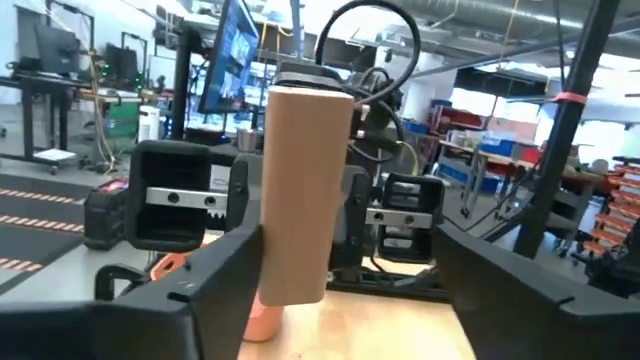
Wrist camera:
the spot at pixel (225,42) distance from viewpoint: 1092mm
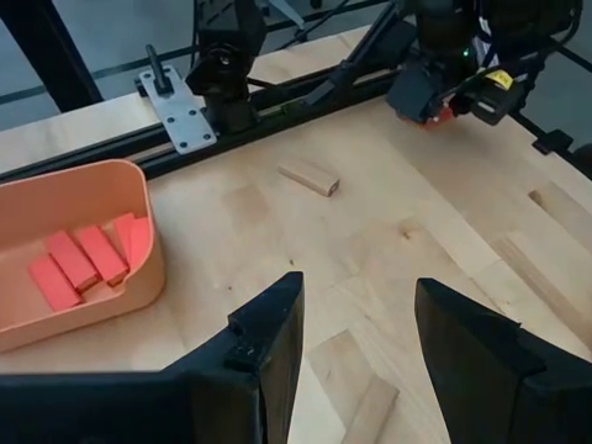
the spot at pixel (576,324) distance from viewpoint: 365mm
